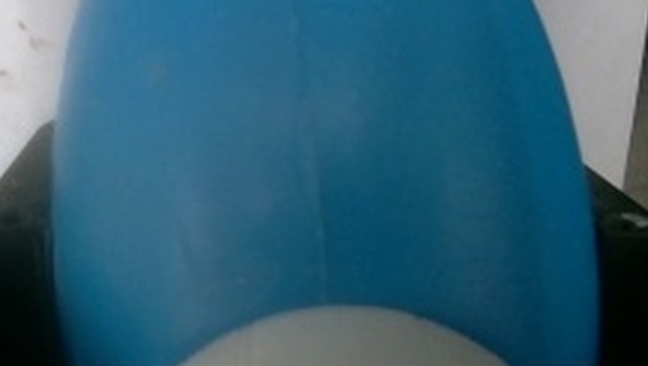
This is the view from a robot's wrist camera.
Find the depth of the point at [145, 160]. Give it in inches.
2.8 inches, roughly.
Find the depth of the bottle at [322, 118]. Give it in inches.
2.8 inches, roughly.
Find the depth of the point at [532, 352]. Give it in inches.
3.0 inches, roughly.
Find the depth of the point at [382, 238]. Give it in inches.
2.8 inches, roughly.
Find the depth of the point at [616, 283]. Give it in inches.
3.4 inches, roughly.
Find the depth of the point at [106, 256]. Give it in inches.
2.8 inches, roughly.
